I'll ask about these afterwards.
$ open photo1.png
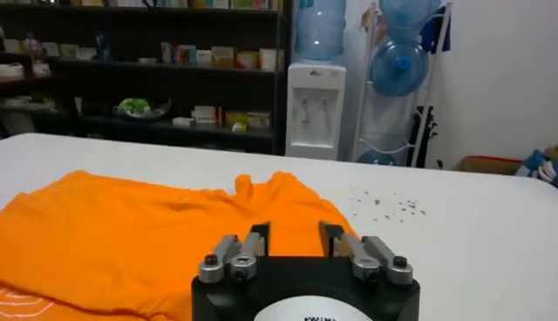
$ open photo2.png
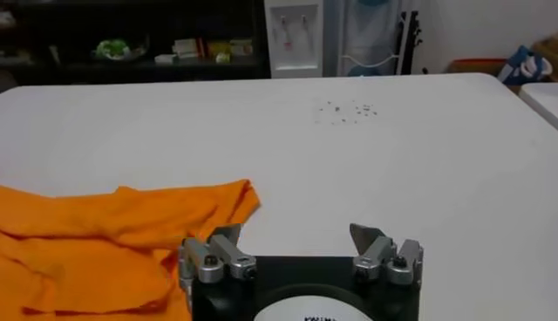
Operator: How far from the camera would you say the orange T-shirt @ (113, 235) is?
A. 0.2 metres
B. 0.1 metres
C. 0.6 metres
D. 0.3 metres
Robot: D
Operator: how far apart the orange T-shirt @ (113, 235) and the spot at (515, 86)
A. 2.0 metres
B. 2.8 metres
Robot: A
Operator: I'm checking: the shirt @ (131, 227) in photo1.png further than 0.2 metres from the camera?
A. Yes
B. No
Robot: A
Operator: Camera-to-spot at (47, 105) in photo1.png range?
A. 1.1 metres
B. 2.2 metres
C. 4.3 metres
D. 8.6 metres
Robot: B
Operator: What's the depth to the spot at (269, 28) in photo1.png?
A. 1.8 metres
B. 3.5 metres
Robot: A
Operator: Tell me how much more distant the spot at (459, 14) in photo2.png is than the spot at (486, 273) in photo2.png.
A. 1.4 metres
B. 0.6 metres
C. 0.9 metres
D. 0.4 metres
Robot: A
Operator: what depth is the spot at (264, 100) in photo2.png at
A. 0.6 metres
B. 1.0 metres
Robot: A
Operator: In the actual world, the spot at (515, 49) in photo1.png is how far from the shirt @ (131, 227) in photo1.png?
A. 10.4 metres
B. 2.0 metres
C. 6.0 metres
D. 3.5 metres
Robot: B
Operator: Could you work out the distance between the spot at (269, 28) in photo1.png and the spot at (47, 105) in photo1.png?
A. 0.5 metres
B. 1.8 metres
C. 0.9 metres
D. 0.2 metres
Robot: B
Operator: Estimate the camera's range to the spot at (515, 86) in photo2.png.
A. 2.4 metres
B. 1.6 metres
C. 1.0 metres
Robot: B
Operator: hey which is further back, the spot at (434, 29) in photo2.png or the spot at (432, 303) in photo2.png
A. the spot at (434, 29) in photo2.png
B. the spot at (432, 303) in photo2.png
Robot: A
